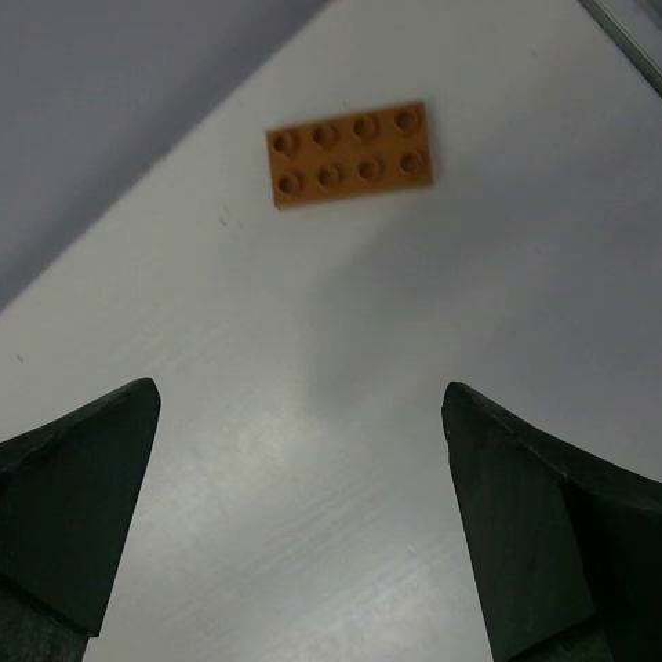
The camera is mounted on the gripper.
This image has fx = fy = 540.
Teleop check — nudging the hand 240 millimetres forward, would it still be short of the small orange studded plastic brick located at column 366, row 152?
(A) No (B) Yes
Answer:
A
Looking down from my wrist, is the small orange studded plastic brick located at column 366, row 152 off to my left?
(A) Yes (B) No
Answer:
B
